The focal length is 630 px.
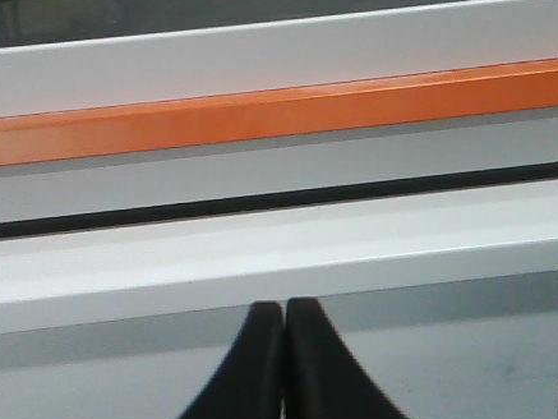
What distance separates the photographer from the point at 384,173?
37.6 cm

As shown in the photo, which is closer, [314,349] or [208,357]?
[314,349]

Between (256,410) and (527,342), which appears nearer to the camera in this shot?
(256,410)

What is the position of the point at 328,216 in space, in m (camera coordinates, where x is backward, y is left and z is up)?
(-0.368, -0.029, -0.004)

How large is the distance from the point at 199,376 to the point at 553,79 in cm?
25.5

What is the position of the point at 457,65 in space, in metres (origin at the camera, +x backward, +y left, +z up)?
(-0.352, -0.101, 0.081)

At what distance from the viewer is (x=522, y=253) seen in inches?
13.28

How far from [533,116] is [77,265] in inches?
10.62

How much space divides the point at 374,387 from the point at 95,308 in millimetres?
271

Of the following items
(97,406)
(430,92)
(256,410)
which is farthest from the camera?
(97,406)

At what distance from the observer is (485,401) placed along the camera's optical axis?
381 millimetres

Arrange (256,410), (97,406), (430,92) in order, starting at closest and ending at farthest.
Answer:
(256,410), (430,92), (97,406)

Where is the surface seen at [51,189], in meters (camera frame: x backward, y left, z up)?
(-0.365, 0.131, 0.011)

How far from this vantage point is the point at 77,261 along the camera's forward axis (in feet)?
1.159

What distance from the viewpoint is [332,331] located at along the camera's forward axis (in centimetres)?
10.1

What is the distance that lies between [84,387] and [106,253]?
0.079 meters

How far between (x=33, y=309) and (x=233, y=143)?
13.8 cm

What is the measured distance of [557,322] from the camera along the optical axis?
0.364 meters

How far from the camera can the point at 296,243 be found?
0.349 meters

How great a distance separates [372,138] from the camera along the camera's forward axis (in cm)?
36.0

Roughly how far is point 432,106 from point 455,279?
0.094m

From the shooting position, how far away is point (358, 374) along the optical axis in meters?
0.090

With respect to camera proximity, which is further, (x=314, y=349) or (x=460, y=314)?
(x=460, y=314)
